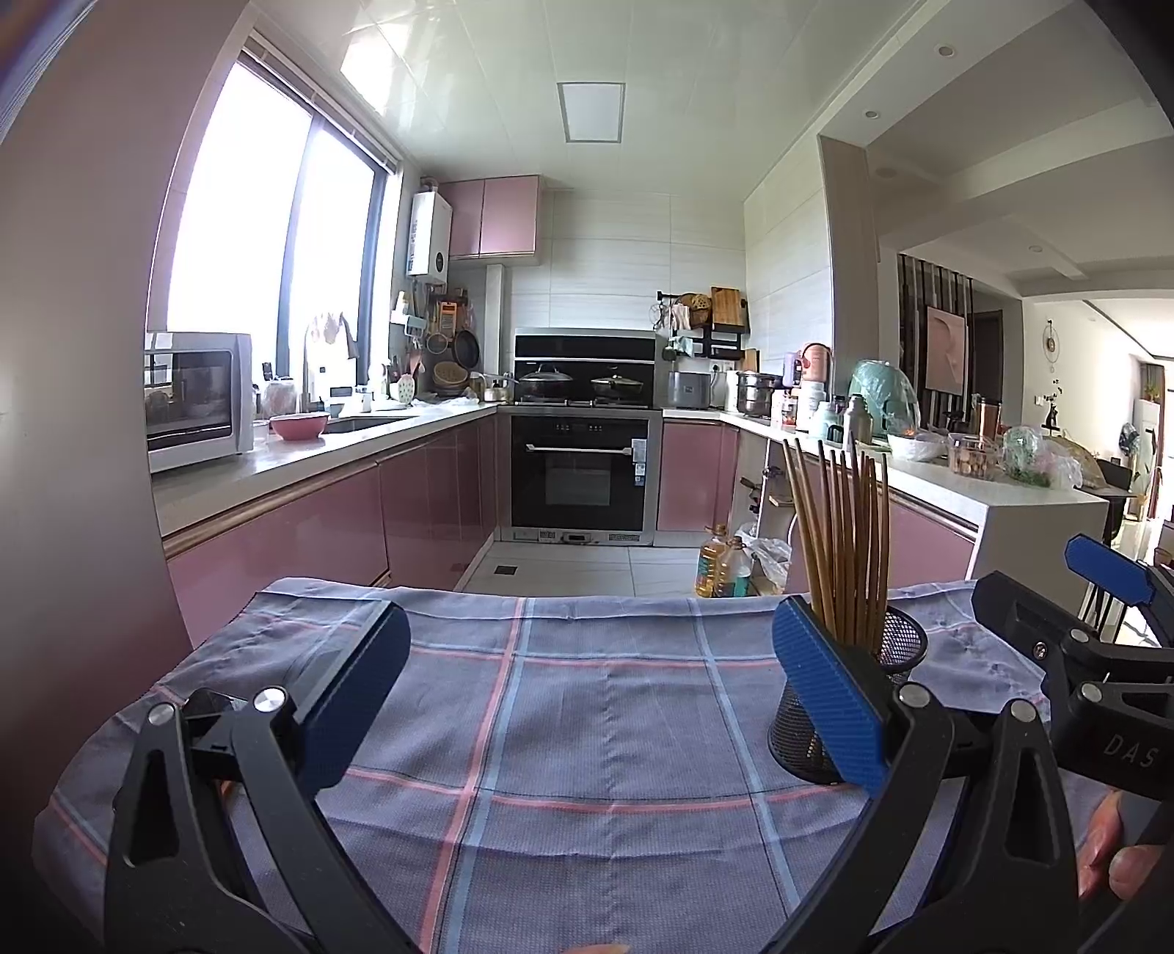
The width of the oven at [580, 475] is 84.9 centimeters.
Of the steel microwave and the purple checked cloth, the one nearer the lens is the purple checked cloth.
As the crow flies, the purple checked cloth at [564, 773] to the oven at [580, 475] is 228.2 centimeters.
